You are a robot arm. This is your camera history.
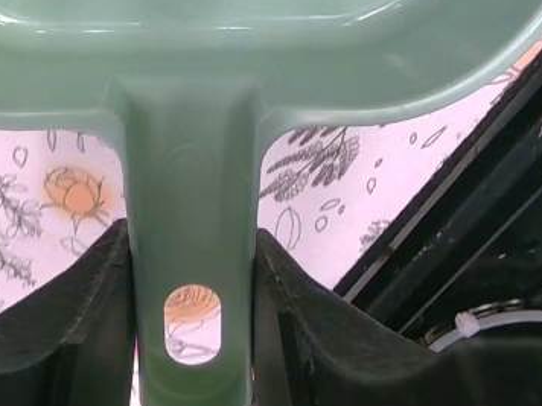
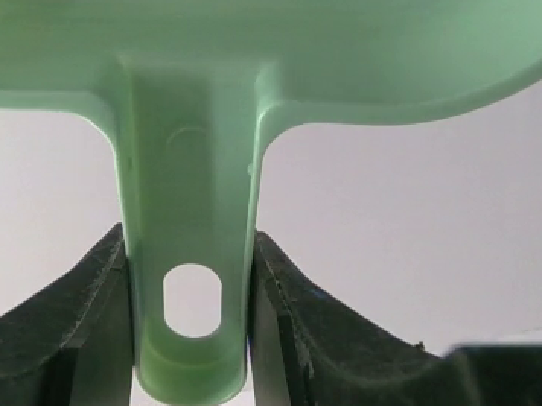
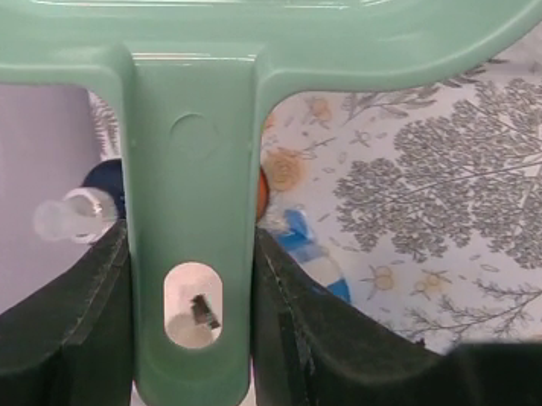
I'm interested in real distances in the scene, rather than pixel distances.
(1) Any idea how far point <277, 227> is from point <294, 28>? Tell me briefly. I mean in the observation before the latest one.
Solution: I get 27.4 cm.
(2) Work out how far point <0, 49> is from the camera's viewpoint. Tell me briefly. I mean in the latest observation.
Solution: I'd say 10.3 cm.
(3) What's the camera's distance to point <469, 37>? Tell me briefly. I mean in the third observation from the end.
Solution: Looks like 11.9 cm.
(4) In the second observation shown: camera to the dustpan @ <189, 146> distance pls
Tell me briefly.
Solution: Maybe 10.8 cm.
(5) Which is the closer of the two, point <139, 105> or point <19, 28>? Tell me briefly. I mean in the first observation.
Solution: Point <139, 105> is closest.
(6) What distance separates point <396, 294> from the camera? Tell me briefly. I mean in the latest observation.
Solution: About 39.1 cm.
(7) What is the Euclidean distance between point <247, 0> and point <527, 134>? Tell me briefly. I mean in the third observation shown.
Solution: Close to 27.2 cm.
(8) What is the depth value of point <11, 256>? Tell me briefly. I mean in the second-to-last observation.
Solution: Maybe 39.6 cm.
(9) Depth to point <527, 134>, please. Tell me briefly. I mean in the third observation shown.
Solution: Roughly 34.8 cm from the viewpoint.
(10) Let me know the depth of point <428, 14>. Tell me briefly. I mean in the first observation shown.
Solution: Looks like 13.2 cm.
